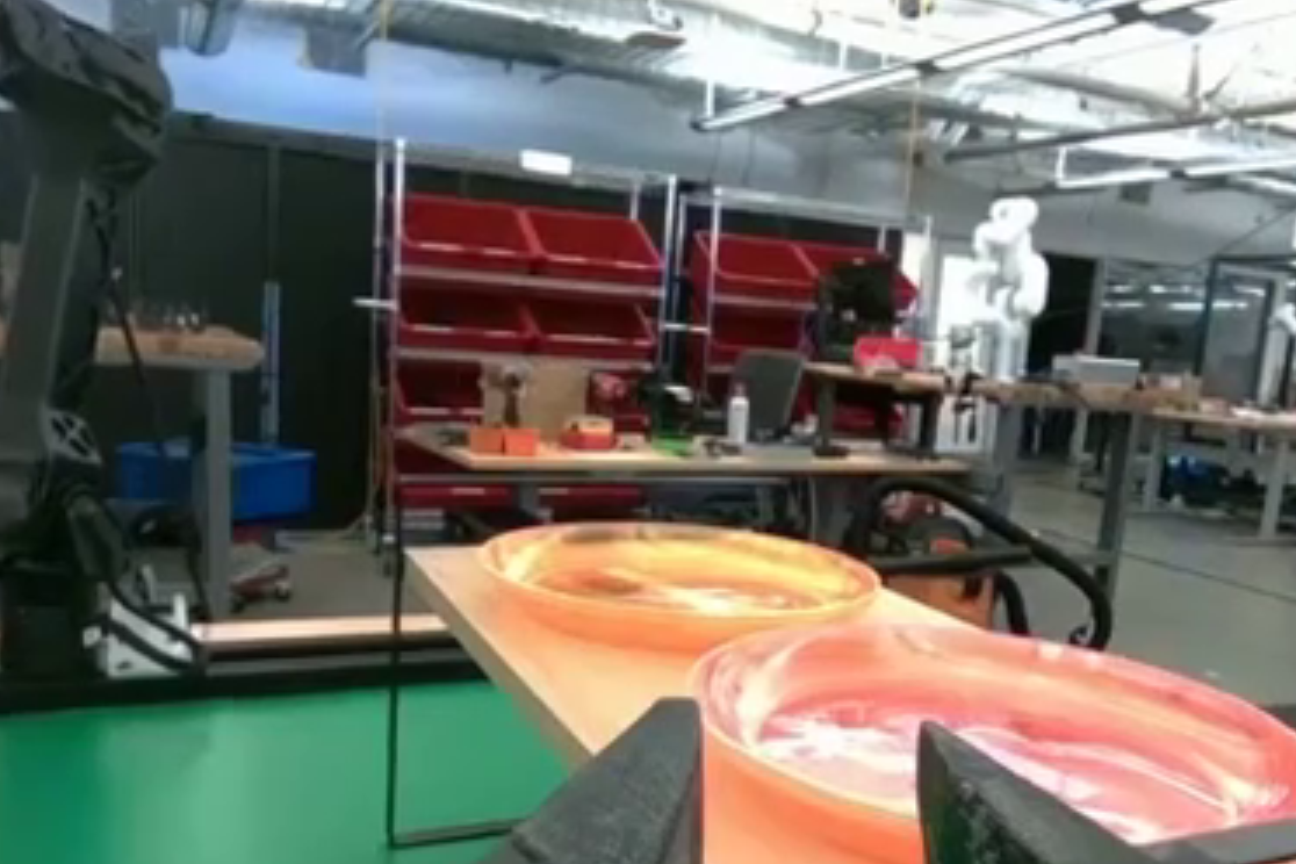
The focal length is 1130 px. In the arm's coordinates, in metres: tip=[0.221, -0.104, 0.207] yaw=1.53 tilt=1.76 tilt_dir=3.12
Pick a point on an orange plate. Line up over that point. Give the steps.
Orange plate: at (635, 569)
Going straight down, the gripper lands: below the image
Gap right in the image: about -0.031 m
Gap up in the image: about 0.380 m
Image right, in the arm's axes = (cos(yaw), sin(yaw)) = (cos(1.53), sin(1.53)) = (0.041, 0.999)
Image up, in the arm's axes = (-sin(yaw), cos(yaw)) = (-0.999, 0.041)
Move = gap right * image right + gap up * image up = -0.031 * (0.041, 0.999) + 0.380 * (-0.999, 0.041) = (-0.381, -0.015) m
Goal = tip + move = (0.221, -0.104) + (-0.381, -0.015) = (-0.160, -0.119) m
Length of the move = sqrt((-0.381)^2 + (-0.015)^2) = 0.381 m
Lined up already (within 0.02 m)? 0.381 >= 0.02, so no
